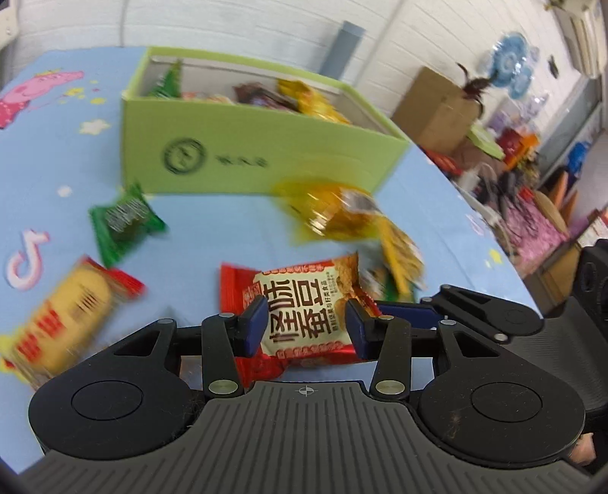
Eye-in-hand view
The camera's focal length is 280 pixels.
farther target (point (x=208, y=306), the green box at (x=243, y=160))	The green box at (x=243, y=160)
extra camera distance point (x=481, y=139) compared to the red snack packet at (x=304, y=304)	79.3 centimeters
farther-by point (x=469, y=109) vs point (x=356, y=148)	51.1 centimeters
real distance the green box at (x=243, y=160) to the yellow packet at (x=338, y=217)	9.7 centimeters
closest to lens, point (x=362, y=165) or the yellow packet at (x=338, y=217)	The yellow packet at (x=338, y=217)
